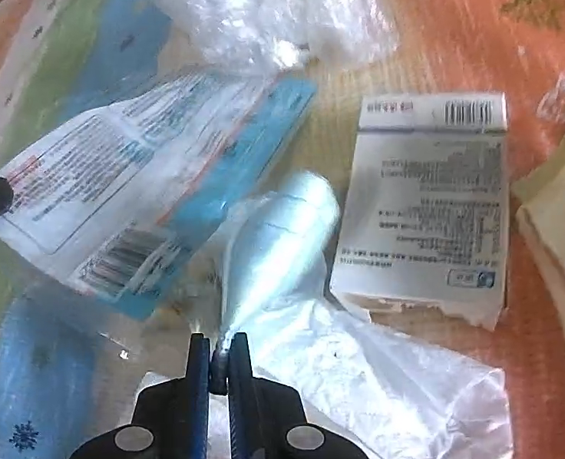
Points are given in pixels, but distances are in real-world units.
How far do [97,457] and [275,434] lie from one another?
1.29 inches

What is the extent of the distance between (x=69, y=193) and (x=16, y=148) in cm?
29.9

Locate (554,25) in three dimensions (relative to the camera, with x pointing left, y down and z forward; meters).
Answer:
(-0.156, -0.112, 0.215)

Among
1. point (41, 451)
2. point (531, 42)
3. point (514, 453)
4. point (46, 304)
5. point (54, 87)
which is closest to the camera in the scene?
point (514, 453)

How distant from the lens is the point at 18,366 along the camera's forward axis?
28.6 centimetres

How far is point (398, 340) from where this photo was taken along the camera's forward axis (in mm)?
179

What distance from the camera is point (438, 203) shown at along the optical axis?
185 mm

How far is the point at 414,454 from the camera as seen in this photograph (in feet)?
0.519

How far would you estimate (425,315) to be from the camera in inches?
7.51

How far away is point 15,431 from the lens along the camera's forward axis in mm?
260

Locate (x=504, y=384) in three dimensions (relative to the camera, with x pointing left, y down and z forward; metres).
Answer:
(-0.089, 0.059, 0.164)

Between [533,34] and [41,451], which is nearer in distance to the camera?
[533,34]

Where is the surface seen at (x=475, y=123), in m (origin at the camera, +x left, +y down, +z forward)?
(-0.086, -0.046, 0.193)

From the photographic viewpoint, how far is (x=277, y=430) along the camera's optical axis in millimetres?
83

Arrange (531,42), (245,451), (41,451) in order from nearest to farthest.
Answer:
(245,451), (531,42), (41,451)

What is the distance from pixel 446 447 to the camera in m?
0.157

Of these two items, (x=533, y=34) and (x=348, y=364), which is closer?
(x=348, y=364)

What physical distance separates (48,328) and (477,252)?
0.881 feet

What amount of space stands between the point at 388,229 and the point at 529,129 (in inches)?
3.64

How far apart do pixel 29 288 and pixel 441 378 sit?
0.956 feet

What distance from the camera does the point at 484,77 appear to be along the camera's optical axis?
0.224m

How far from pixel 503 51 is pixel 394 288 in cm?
14.9

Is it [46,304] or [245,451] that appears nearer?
[245,451]
